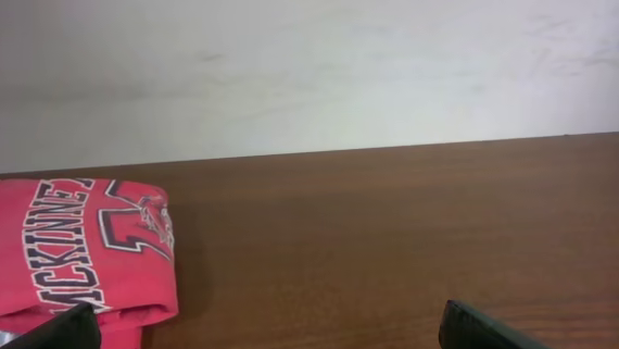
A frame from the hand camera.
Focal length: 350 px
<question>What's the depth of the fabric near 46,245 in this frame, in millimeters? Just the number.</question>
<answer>283</answer>
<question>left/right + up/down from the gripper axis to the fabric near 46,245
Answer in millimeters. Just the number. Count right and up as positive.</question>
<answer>-183, -88</answer>
